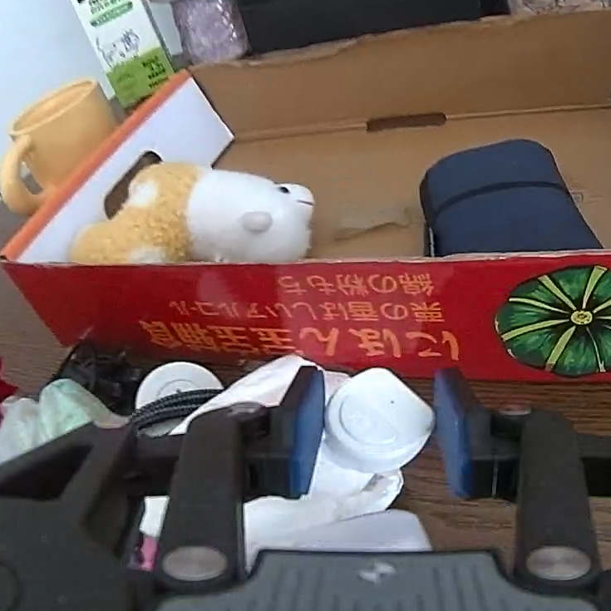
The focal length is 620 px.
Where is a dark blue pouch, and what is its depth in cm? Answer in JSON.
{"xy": [504, 209], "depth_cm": 26.6}
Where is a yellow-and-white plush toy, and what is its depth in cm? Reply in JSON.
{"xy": [204, 218], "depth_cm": 32.0}
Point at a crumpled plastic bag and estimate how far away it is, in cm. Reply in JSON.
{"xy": [45, 413], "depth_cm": 21.5}
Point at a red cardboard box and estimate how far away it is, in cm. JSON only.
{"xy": [344, 310], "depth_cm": 23.3}
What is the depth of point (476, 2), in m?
0.537
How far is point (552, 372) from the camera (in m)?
0.230
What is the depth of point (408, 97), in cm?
42.3
